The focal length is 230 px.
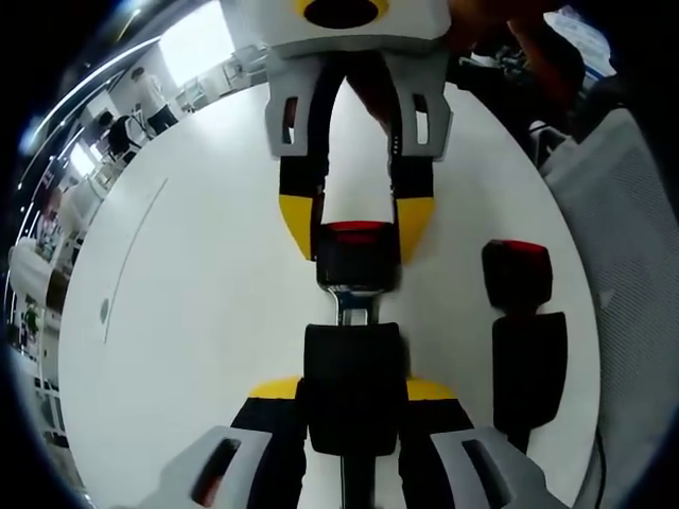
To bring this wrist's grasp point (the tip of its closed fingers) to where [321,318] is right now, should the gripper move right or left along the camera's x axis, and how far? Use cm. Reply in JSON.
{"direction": "left", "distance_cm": 2.1}

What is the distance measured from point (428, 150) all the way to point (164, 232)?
0.902 feet

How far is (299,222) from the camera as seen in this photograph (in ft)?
0.433

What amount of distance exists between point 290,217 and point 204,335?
0.111 metres

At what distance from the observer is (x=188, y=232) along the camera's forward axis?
0.187 metres

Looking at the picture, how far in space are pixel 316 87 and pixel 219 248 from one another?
14.9 cm

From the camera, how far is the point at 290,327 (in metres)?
0.138

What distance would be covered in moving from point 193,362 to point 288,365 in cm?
8.2

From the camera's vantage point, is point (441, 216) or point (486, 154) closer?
point (441, 216)

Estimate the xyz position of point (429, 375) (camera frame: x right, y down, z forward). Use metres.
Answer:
(0.047, 0.063, 0.117)

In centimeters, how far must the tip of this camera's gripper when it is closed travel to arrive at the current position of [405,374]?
3.0

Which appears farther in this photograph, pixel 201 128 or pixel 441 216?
pixel 201 128

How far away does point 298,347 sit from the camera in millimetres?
132

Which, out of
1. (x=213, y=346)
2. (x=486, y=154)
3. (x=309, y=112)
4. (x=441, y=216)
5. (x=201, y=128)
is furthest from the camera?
(x=201, y=128)

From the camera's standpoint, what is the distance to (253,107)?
12.21 inches

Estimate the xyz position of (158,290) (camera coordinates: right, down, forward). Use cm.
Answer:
(-19.0, 2.0, 16.3)

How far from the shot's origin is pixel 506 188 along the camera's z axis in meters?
0.171

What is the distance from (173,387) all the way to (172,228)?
17.1 cm

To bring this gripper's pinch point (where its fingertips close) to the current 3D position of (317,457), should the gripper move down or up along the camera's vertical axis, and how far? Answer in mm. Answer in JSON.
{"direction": "down", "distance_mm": 56}

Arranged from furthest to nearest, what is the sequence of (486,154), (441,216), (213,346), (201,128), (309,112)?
(201,128), (486,154), (441,216), (213,346), (309,112)

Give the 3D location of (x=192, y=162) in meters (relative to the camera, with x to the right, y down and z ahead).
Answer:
(-0.240, -0.163, 0.253)

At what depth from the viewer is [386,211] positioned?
0.169m

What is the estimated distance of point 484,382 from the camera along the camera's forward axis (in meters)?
0.109

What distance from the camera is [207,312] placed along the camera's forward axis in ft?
0.486

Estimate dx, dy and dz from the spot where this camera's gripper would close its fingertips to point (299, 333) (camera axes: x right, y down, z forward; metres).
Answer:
(-0.035, -0.018, 0.021)

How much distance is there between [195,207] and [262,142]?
116mm

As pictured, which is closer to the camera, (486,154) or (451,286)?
(451,286)
